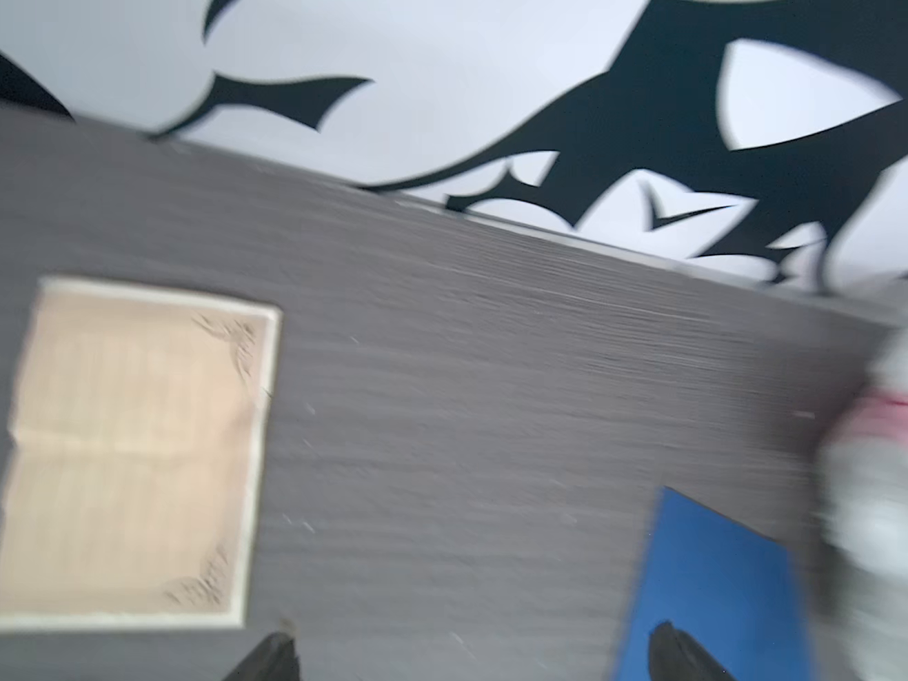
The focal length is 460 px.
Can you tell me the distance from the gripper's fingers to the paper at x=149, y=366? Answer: 29 cm
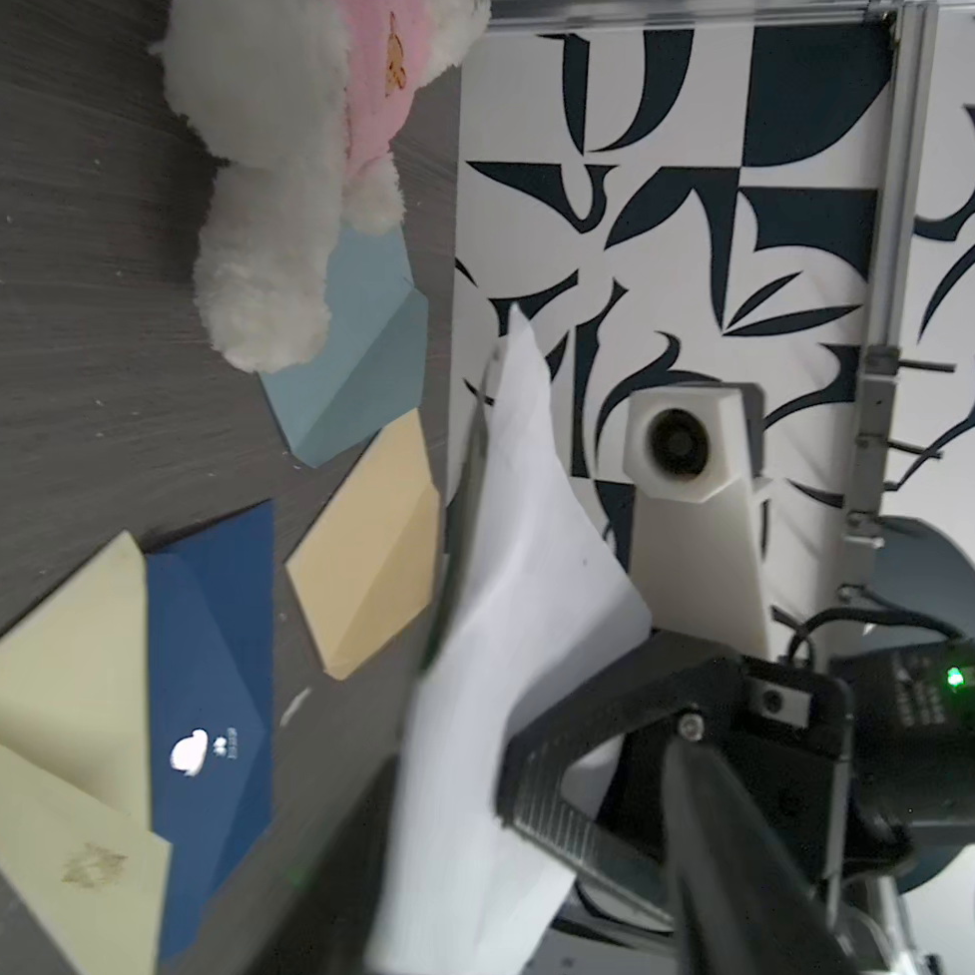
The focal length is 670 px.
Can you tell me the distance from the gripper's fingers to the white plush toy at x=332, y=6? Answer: 25 cm
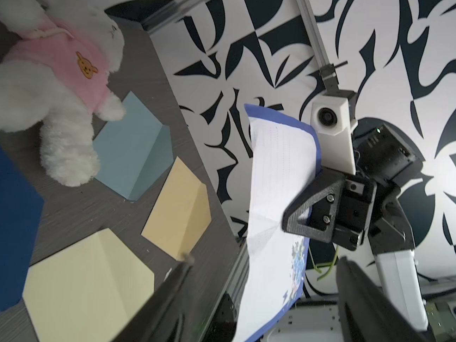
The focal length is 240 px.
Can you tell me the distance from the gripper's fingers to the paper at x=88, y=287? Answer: 42 cm
